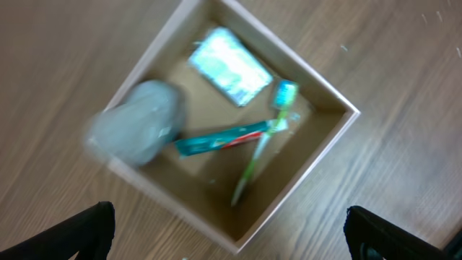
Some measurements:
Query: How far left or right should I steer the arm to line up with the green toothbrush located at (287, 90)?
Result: 2.6 in right.
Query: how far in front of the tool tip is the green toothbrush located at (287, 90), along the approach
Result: 7.9 in.
